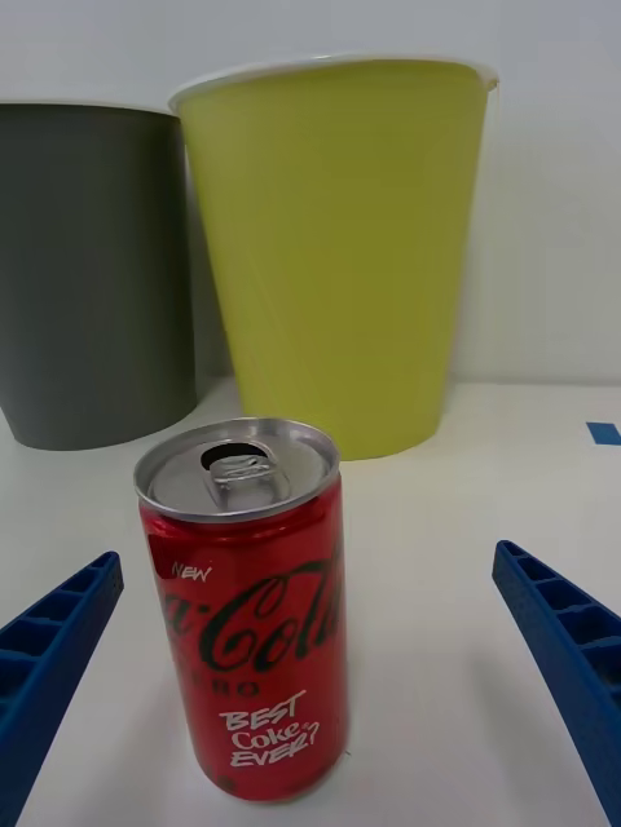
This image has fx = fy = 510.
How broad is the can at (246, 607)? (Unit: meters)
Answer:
Approximately 0.048m.
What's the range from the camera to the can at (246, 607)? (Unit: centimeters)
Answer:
Approximately 11.6cm.
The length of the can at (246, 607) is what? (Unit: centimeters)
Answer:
Approximately 11.1cm.
